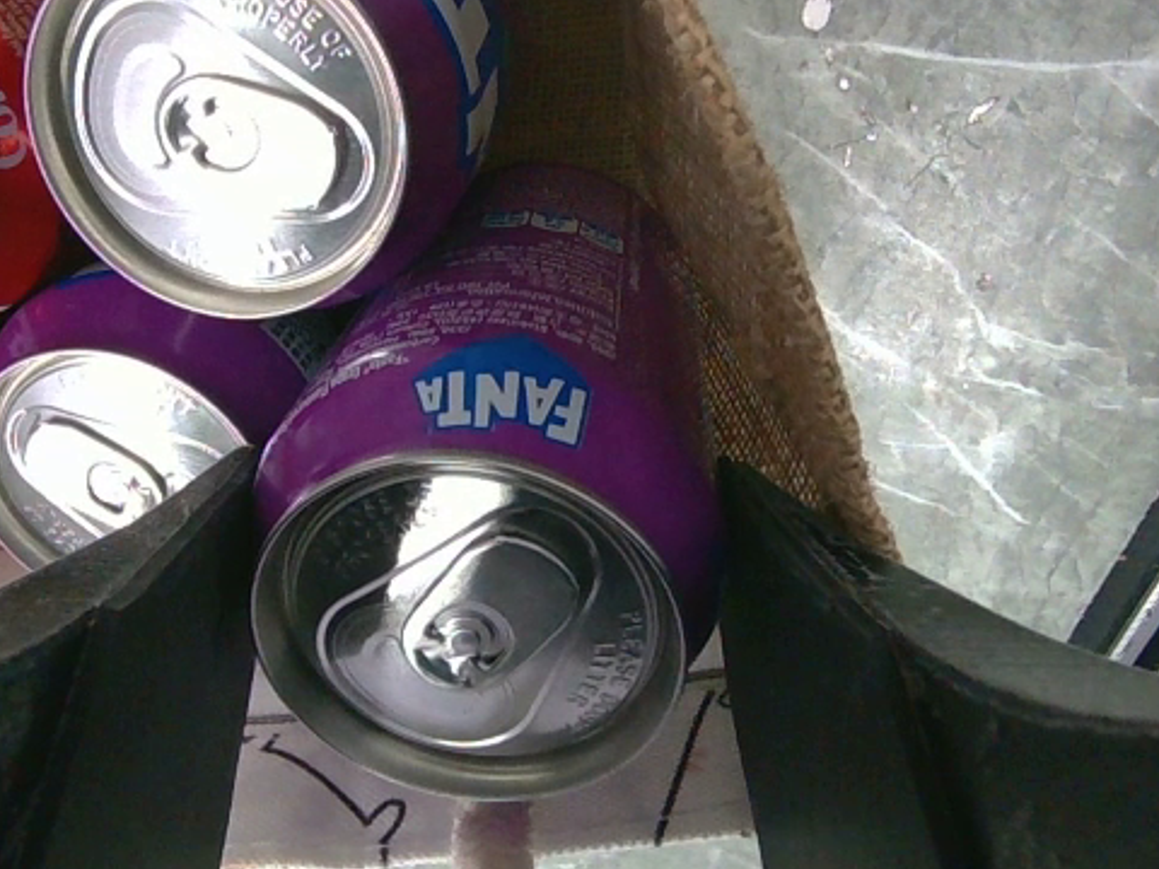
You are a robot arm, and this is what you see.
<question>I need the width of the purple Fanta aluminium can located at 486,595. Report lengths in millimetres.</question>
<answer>56 mm</answer>
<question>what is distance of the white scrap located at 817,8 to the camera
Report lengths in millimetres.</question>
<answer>217 mm</answer>
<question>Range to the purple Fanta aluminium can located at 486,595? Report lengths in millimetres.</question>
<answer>112 mm</answer>
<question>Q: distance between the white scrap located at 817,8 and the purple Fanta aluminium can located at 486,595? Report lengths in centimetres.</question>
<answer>16.9 cm</answer>
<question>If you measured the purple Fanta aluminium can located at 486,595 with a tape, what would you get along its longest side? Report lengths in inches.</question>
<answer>3.7 in</answer>
